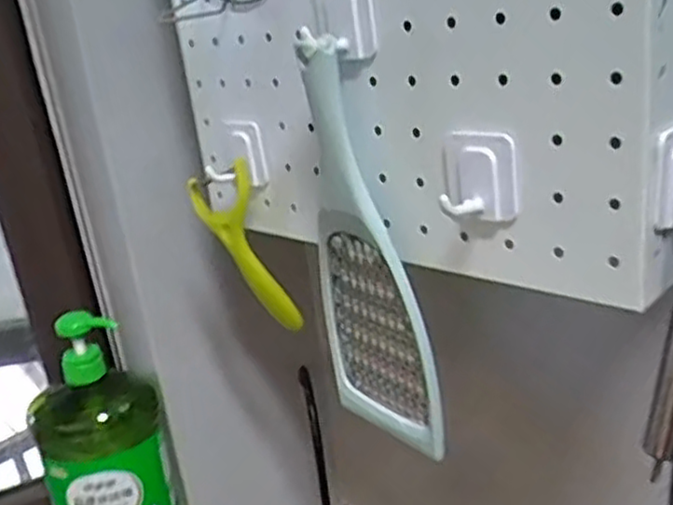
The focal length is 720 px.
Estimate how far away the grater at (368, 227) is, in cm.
46.5
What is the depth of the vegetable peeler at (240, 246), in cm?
56.2
